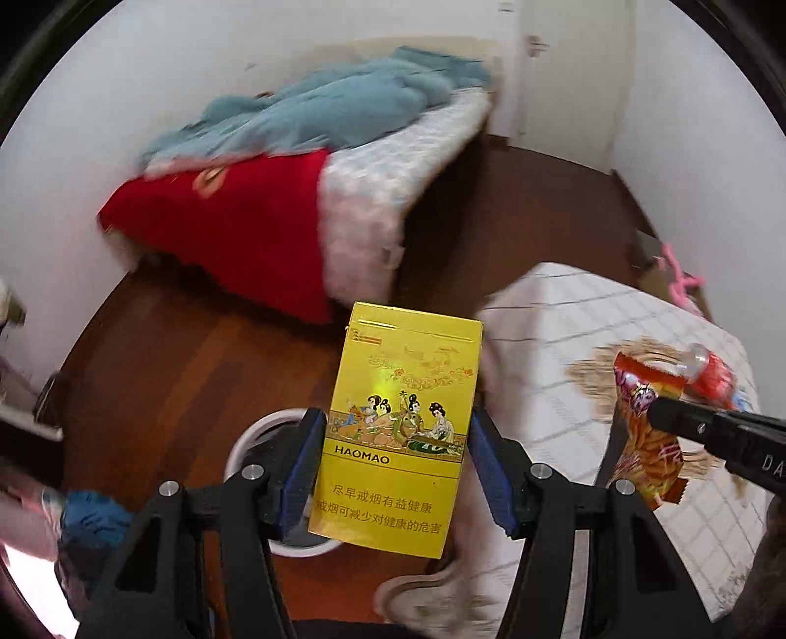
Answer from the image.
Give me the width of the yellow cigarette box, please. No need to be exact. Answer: 6cm
